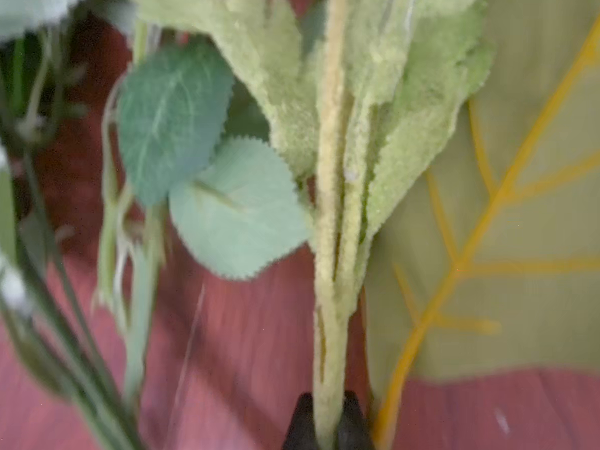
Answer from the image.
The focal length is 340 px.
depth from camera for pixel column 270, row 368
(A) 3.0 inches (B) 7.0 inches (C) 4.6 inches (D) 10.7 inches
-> C
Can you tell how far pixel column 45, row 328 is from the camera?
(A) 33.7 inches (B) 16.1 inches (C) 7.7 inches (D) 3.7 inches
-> D
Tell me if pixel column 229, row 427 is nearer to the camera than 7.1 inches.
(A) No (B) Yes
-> B
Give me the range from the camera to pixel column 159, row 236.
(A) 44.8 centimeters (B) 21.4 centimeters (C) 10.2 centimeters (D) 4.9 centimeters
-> C
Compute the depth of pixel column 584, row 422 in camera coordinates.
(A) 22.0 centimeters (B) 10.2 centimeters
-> B
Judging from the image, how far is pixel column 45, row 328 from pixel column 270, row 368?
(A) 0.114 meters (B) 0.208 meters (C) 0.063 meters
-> C
